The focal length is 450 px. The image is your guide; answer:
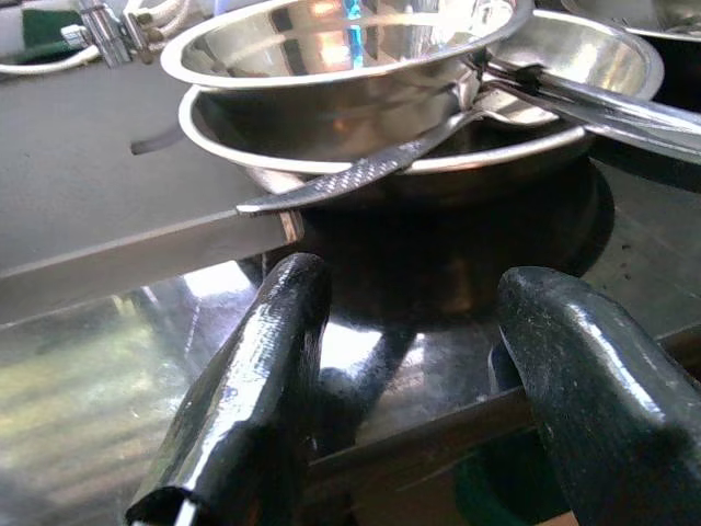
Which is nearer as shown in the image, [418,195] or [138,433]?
[138,433]

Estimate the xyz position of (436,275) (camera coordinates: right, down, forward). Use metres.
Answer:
(0.024, 0.005, 0.128)

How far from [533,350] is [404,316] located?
4.0cm

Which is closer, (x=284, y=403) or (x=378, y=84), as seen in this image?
(x=284, y=403)

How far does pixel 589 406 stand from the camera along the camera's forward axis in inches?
2.50

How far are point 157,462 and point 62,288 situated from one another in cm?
10.6

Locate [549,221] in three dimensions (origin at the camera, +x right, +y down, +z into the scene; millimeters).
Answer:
(62, -12, 139)

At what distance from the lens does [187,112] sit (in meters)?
0.16

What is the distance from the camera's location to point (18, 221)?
207 millimetres

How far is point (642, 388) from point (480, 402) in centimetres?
4.1

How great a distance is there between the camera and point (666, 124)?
0.12 metres

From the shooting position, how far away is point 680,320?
4.13 inches

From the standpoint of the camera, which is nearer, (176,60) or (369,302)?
(369,302)

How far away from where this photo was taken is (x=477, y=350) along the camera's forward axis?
10.5cm

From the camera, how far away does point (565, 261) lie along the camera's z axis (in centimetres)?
12.5

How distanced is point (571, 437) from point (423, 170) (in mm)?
72

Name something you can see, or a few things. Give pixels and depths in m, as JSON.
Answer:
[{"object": "spoon handle", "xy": [360, 171], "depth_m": 0.113}]

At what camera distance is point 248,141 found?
16.5cm
